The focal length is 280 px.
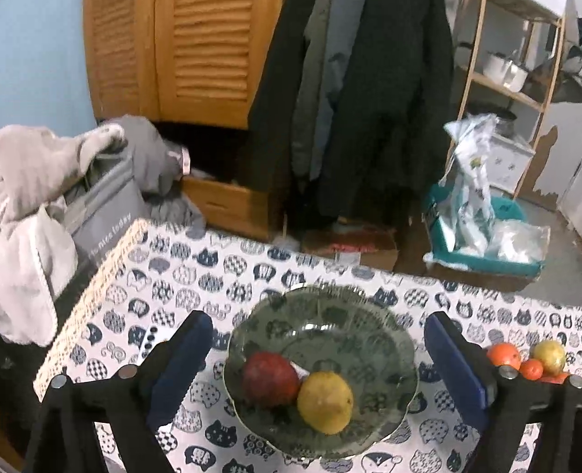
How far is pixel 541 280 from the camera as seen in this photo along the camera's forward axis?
3.006ft

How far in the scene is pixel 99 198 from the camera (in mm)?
418

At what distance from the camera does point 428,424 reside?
26.6cm

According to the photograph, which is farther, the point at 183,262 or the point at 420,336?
the point at 183,262

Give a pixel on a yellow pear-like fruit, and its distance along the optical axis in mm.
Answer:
(324, 401), 267 mm

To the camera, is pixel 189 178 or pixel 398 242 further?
pixel 189 178

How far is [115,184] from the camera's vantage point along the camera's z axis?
449 millimetres

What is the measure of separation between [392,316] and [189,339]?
0.321m

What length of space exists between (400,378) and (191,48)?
851mm

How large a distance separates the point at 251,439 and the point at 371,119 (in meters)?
0.564

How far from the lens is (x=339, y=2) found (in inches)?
15.97

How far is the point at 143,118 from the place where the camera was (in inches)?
27.82

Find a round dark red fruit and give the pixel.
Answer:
[271,379]

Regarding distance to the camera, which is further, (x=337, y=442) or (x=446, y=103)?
(x=446, y=103)

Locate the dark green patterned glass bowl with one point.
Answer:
[273,314]

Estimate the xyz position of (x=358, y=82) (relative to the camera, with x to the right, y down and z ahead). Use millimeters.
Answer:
(124, -298, 471)

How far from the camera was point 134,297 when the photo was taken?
0.408 meters

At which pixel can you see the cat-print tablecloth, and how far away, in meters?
(301, 274), 0.451 meters

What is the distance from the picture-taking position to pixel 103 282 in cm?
40.4

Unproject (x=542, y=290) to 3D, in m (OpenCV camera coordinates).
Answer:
(1.139, 0.254, 0.872)

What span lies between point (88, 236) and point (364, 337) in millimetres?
499
